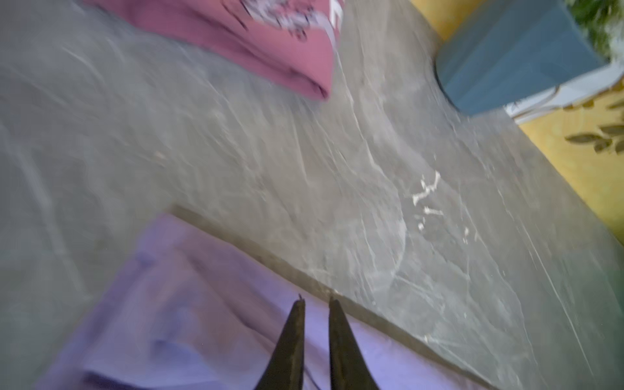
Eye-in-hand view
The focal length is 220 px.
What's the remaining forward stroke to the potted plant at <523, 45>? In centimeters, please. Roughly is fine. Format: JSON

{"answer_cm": 19}

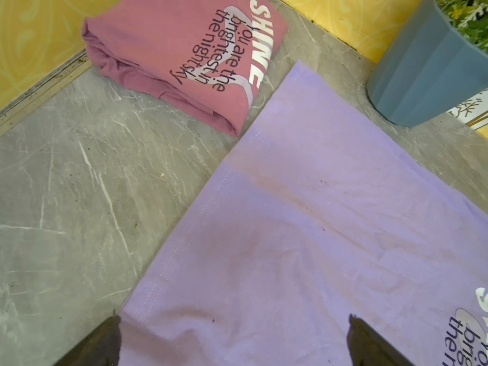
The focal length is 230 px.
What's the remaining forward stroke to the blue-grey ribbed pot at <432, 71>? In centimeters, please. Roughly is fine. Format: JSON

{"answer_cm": 25}

